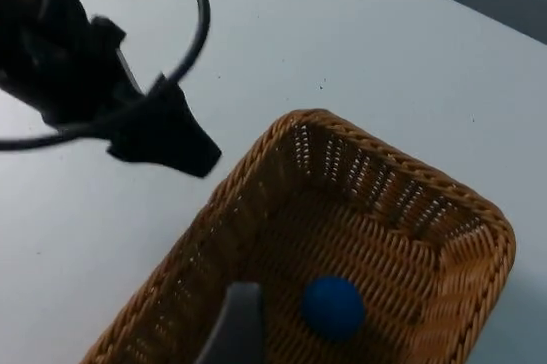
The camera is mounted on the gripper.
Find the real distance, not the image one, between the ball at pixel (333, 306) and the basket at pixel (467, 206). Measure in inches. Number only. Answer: 4.9
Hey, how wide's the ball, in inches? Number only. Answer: 1.8
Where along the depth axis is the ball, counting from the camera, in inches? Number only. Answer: 17.1
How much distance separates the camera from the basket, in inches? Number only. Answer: 17.8
